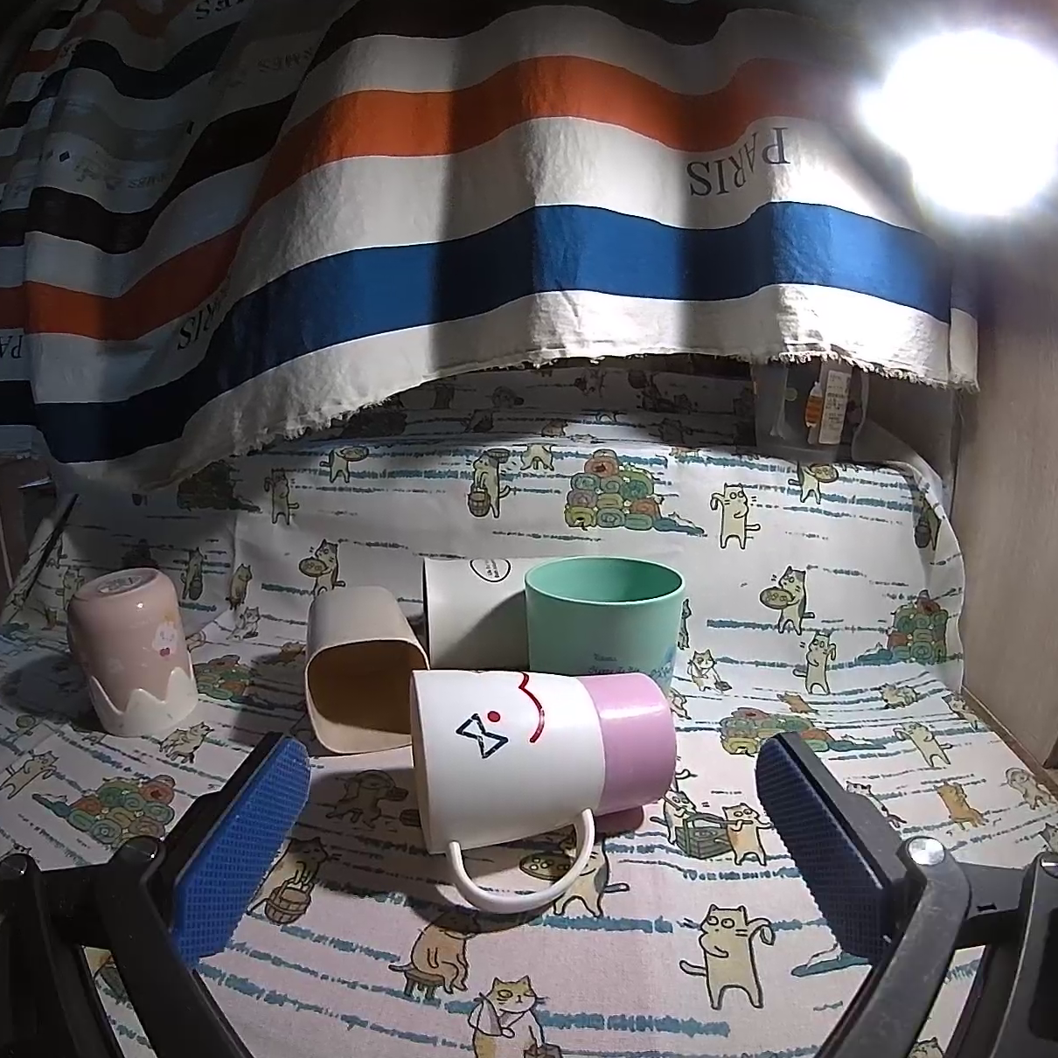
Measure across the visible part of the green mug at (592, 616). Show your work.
Actual size ≈ 8.3 cm
Endpoints: (526, 607), (679, 629)
Size in pixels = √((679 - 526)² + (629 - 607)²) = 155 px
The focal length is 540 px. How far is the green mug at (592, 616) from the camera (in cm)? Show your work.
Depth = focal length · actual size / size in pixels = 540 · 8.3 / 155 = 28.9 cm
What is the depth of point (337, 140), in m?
0.265
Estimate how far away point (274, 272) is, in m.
0.295
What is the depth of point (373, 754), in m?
0.281
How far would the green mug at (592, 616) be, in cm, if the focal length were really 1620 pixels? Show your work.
Depth = focal length · actual size / size in pixels = 1620 · 8.3 / 155 = 86.7 cm
